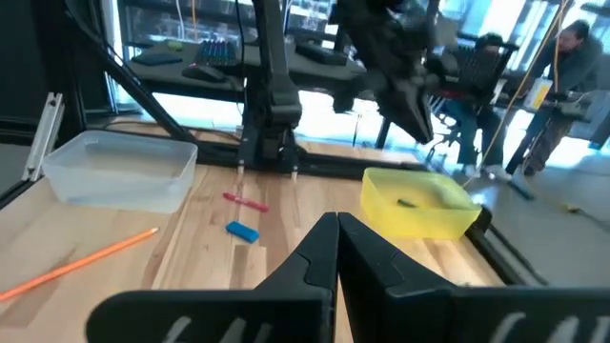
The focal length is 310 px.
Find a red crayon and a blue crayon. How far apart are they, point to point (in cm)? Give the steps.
Red crayon: pixel (259, 206), depth ≈ 52.2 cm
Blue crayon: pixel (240, 230), depth ≈ 46.0 cm
Gap in the image plane ≈ 3.4 cm
Depth gap = 52.2 − 46.0 = 6.2 cm
Straight-line distance = √(gap in the image plane² + depth gap²) = √(3.4² + 6.2²) = 7.1 cm
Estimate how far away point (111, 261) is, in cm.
37.4
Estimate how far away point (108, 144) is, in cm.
51.9
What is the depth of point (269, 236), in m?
0.467
